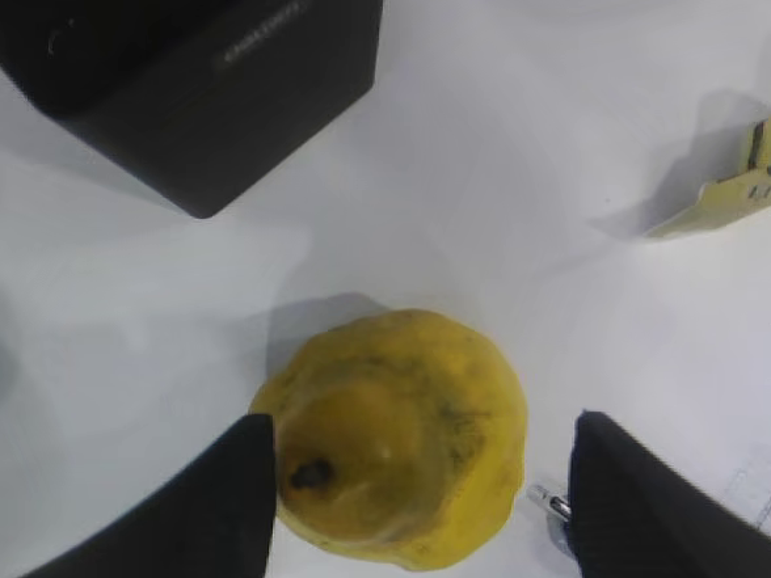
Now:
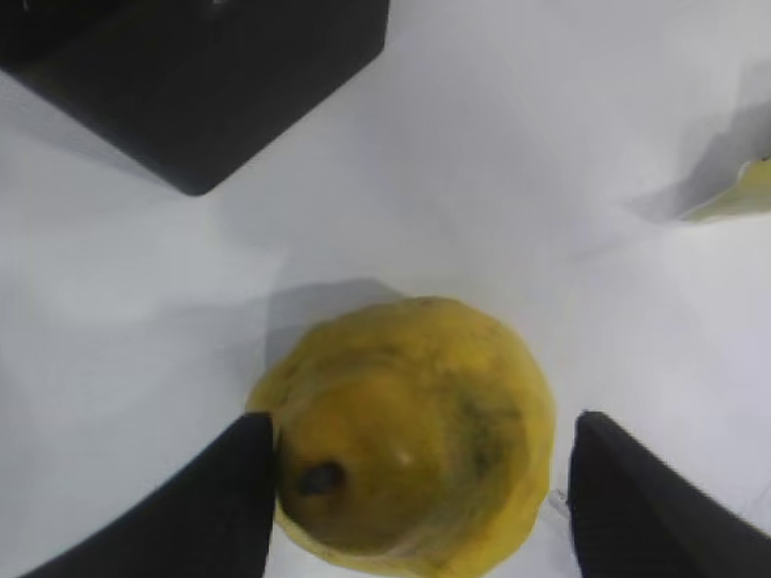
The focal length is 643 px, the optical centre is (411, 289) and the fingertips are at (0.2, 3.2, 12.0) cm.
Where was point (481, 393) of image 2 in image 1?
[457, 396]
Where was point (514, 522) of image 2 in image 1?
[489, 511]
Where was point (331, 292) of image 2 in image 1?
[324, 307]
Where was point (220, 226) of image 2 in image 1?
[225, 245]
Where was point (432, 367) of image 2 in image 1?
[412, 374]
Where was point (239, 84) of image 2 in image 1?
[243, 122]
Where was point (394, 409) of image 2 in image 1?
[378, 412]
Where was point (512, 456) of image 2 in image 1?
[484, 452]
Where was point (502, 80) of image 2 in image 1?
[483, 110]
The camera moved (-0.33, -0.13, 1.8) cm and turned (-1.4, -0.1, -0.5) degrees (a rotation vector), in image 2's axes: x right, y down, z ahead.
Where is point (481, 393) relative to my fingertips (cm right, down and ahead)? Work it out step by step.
In image 1: (457, 396)
Lens distortion: small
With the camera's turn undone = (457, 396) rotated by (1.4, 0.1, 0.5) degrees = (457, 380)
Parallax in x = 457 - 481 = -24 px
Pixels from centre = 457 - 411 = 46 px
Depth = (focal length * move right - pixels from centre * move ahead) / parallax = (643 * (-0.33) - 46 * 1.8) / (-24) = (-212.19 - 82.8) / (-24) = -294.99 / (-24) = 12.3 cm
Right of the camera = (x - centre x) * depth / focal length = (481 - 411) * 12.3 / 643 = 1.3 cm
Down from the camera = (y - centre y) * depth / focal length = (393 - 289) * 12.3 / 643 = 2.0 cm
From the fingertips = (right, down, depth) - fingertips = (1.3, 2.0, 12.3) - (0.2, 3.2, 12.0) = (1.1, -1.2, 0.3) cm
Between the fingers? maybe
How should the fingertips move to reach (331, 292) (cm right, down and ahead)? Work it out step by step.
In image 1: (324, 307)
Lens distortion: small
With the camera's turn undone = (324, 307) rotated by (1.4, 0.1, 0.5) degrees = (325, 291)
Parallax in x = 325 - 331 = -6 px, too small to triangulate
Estimated depth ~ 18.5 cm
Right of the camera = (x - centre x) * depth / focal length = (331 - 411) * 18.5 / 643 = -2.3 cm
Down from the camera = (y - centre y) * depth / focal length = (292 - 289) * 18.5 / 643 = 0.1 cm
From the fingertips = (right, down, depth) - fingertips = (-2.3, 0.1, 18.5) - (0.2, 3.2, 12.0) = (-2.5, -3.1, 6.5) cm
Between the fingers? no
